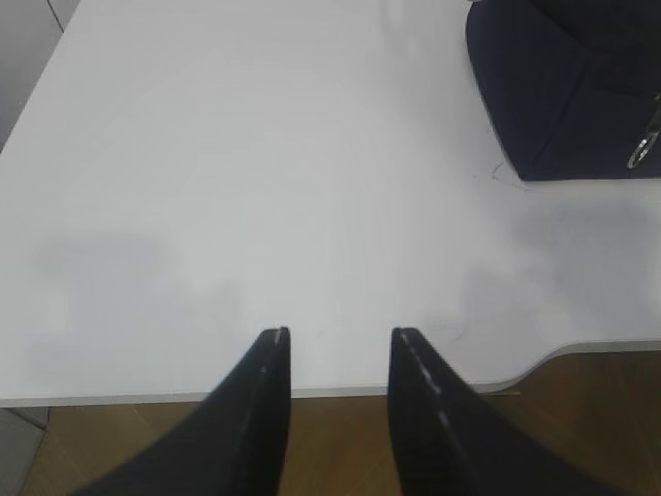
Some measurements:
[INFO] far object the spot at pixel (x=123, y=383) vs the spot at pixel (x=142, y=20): The spot at pixel (x=142, y=20)
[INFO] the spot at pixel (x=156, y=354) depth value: 332 mm
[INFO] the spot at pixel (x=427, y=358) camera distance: 100 mm
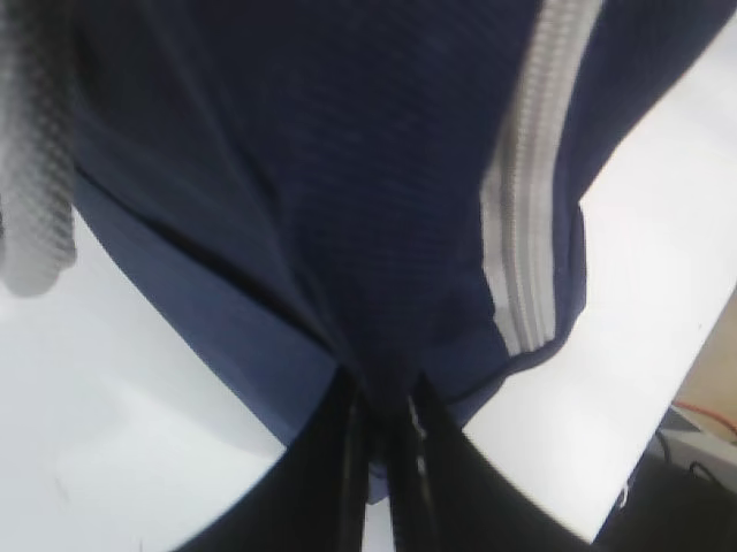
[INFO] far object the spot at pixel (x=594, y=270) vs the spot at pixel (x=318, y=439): The spot at pixel (x=594, y=270)
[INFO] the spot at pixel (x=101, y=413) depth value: 250 mm
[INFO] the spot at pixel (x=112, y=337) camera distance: 258 mm
